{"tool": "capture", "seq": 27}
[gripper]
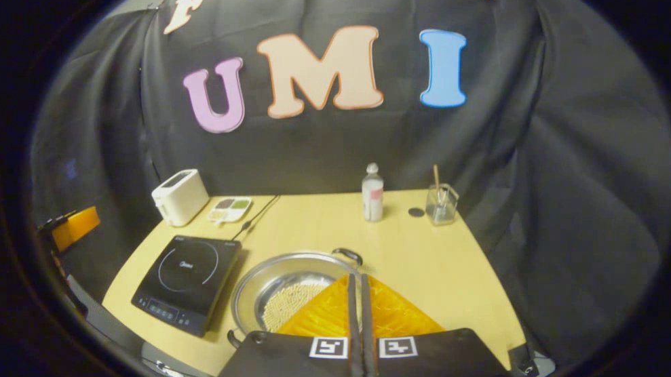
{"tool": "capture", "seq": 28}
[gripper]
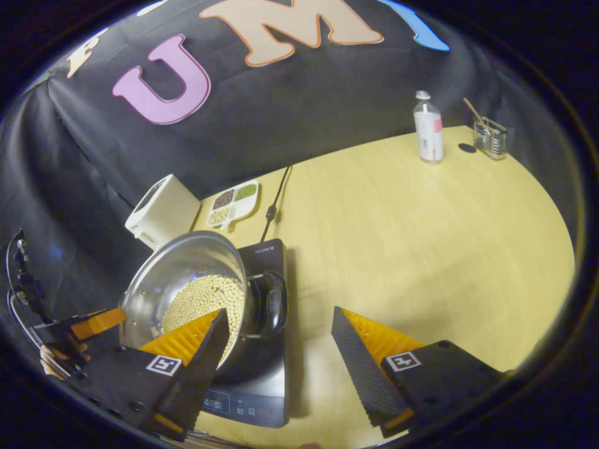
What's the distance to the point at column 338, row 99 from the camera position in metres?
0.412 m.

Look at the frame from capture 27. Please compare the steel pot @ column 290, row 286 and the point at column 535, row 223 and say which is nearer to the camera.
The steel pot @ column 290, row 286.

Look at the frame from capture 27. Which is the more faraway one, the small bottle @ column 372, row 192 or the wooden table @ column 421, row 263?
The small bottle.

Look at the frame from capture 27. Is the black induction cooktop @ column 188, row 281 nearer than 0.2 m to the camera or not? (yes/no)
No.

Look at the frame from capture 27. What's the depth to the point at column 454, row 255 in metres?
0.463 m.

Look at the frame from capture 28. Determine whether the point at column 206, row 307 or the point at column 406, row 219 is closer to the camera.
The point at column 206, row 307.

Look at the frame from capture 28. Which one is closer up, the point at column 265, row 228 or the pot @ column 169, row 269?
The pot @ column 169, row 269.

